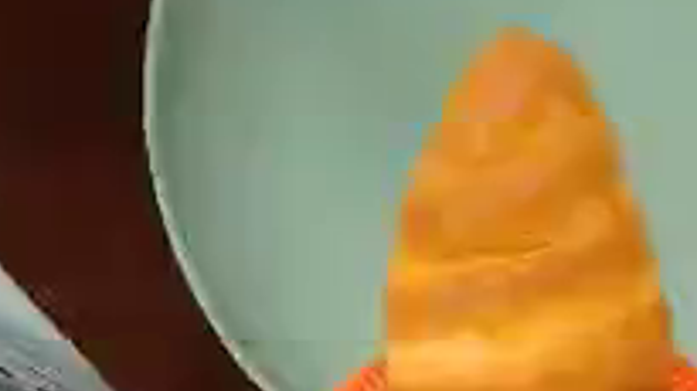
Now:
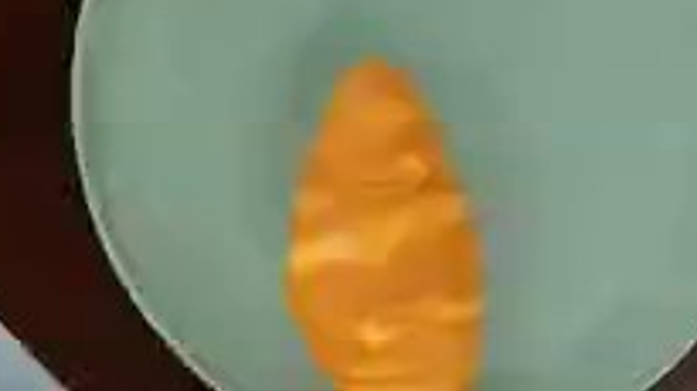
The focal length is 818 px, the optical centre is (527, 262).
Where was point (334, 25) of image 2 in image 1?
[447, 3]
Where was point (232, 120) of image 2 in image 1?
[327, 110]
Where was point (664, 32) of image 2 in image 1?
out of view
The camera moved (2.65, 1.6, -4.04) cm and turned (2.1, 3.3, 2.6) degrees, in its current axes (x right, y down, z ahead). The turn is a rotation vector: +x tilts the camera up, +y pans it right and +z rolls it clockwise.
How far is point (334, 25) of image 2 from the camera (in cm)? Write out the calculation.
Match in image 1: (447, 3)
Lens distortion: small
With the camera's turn undone = (447, 3) rotated by (-2.1, -3.3, -2.6) degrees = (389, 39)
Disparity in x = 389 − 334 = 55 px
Pixels from centre = 389 − 527 = -138 px
Depth = (focal length × move right − pixels from centre × move ahead) ÷ disparity = (818 × 2.65 − (-138) × (-4.04)) ÷ 55 = (2167.7 − 557.52) ÷ 55 = 1610.18 ÷ 55 = 29.3 cm
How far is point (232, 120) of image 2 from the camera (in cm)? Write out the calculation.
Match in image 1: (327, 110)
Lens distortion: small
With the camera's turn undone = (327, 110) rotated by (-2.1, -3.3, -2.6) degrees = (272, 149)
Disparity in x = 272 − 232 = 40 px
Pixels from centre = 272 − 527 = -255 px
Depth = (focal length × move right − pixels from centre × move ahead) ÷ disparity = (818 × 2.65 − (-255) × (-4.04)) ÷ 40 = (2167.7 − 1030.2) ÷ 40 = 1137.5 ÷ 40 = 28.4 cm
